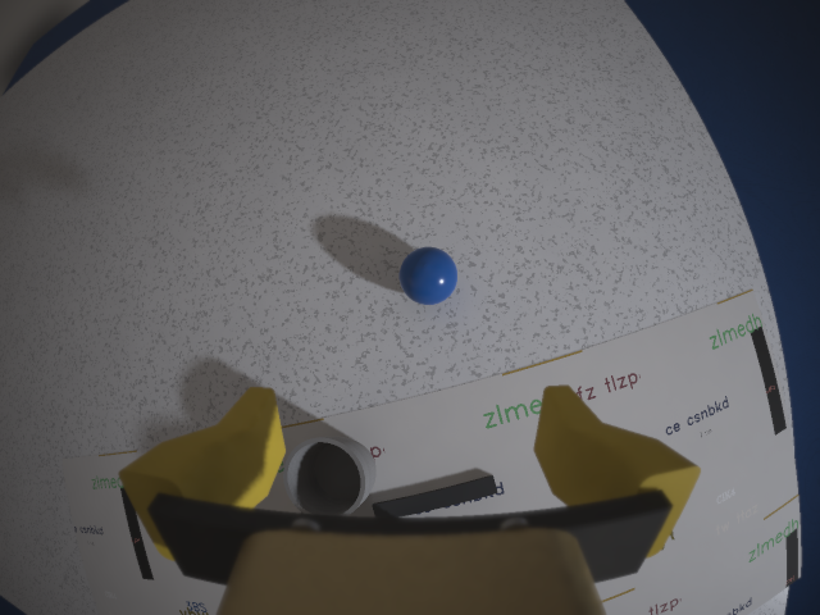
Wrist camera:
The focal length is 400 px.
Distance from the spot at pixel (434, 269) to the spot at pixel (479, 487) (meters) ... 0.142 m
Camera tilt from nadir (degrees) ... 16 deg
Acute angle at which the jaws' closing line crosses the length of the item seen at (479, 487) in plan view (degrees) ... 14 deg
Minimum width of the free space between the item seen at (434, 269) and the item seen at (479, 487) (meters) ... 0.118 m
